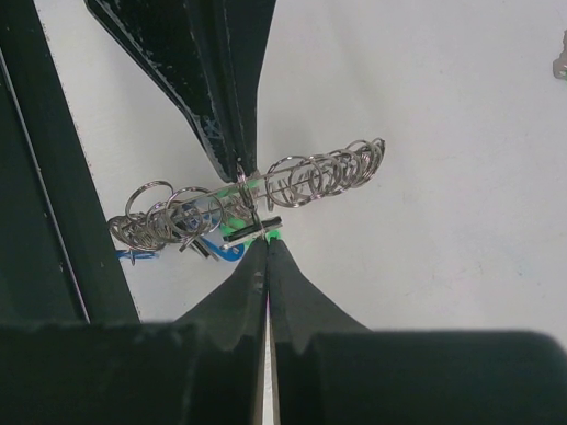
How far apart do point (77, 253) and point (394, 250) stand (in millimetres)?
243

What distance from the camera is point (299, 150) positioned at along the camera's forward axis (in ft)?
1.126

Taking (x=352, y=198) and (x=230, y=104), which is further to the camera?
(x=352, y=198)

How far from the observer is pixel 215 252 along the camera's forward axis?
1.055 ft

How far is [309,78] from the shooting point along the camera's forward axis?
351 millimetres

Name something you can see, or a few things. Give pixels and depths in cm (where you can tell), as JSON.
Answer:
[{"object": "black key", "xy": [249, 233]}, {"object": "blue key", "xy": [213, 248], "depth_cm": 32.1}, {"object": "keyring", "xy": [319, 174]}]

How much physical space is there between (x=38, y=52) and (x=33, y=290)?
180mm

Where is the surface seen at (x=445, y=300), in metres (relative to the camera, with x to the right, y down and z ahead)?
(0.131, 0.071, 0.352)

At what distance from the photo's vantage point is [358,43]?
0.363m

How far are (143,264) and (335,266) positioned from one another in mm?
146

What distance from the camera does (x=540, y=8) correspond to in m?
0.400

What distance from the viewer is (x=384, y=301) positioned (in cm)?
34.2

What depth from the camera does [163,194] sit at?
12.60 inches

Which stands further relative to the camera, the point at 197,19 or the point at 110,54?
the point at 110,54

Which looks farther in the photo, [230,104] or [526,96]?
[526,96]

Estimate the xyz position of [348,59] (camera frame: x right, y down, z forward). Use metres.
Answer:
(0.055, -0.130, 0.359)

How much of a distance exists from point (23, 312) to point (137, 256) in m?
0.084

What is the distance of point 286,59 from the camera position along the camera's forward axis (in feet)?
1.147
